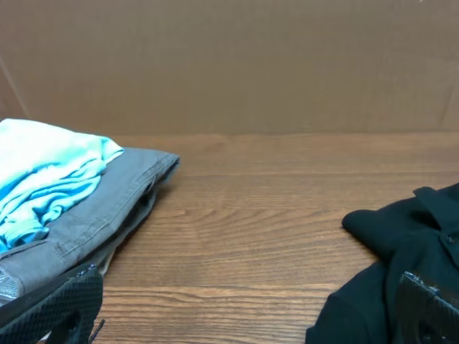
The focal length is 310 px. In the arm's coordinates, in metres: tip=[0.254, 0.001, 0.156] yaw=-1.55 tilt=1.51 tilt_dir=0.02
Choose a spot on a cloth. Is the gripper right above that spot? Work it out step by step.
Cloth: at (445, 235)
Spot straight below the gripper: below the picture
Offset right in the picture: about 0.201 m
Offset up in the picture: about 0.179 m
Picture right, in the arm's axes = (cos(yaw), sin(yaw)) = (cos(-1.55), sin(-1.55)) = (0.021, -1.000)
Picture up, in the arm's axes = (-sin(yaw), cos(yaw)) = (1.000, 0.021)
Move = offset right * picture right + offset up * picture up = 0.201 * (0.021, -1.000) + 0.179 * (1.000, 0.021) = (0.183, -0.197) m
Goal = tip + move = (0.254, 0.001) + (0.183, -0.197) = (0.437, -0.196) m
Length of the move = sqrt(0.183^2 + (-0.197)^2) = 0.269 m
Lined up (within 0.02 m)? 0.269 >= 0.02, so no
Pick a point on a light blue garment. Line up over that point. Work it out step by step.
Light blue garment: at (24, 170)
Spot straight below the gripper: below the picture
Offset right in the picture: about -0.226 m
Offset up in the picture: about 0.202 m
Picture right, in the arm's axes = (cos(yaw), sin(yaw)) = (cos(-1.55), sin(-1.55)) = (0.021, -1.000)
Picture up, in the arm's axes = (-sin(yaw), cos(yaw)) = (1.000, 0.021)
Move = offset right * picture right + offset up * picture up = -0.226 * (0.021, -1.000) + 0.202 * (1.000, 0.021) = (0.197, 0.230) m
Goal = tip + move = (0.254, 0.001) + (0.197, 0.230) = (0.451, 0.231) m
Length of the move = sqrt(0.197^2 + 0.230^2) = 0.303 m
Lined up before moving (within 0.02 m)? 0.303 >= 0.02, so no
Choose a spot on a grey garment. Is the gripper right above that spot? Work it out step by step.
Grey garment: at (94, 225)
Spot straight below the gripper: below the picture
Offset right in the picture: about -0.147 m
Offset up in the picture: about 0.160 m
Picture right, in the arm's axes = (cos(yaw), sin(yaw)) = (cos(-1.55), sin(-1.55)) = (0.021, -1.000)
Picture up, in the arm's axes = (-sin(yaw), cos(yaw)) = (1.000, 0.021)
Move = offset right * picture right + offset up * picture up = -0.147 * (0.021, -1.000) + 0.160 * (1.000, 0.021) = (0.157, 0.150) m
Goal = tip + move = (0.254, 0.001) + (0.157, 0.150) = (0.411, 0.151) m
Length of the move = sqrt(0.157^2 + 0.150^2) = 0.217 m
Lined up (within 0.02 m)? 0.217 >= 0.02, so no
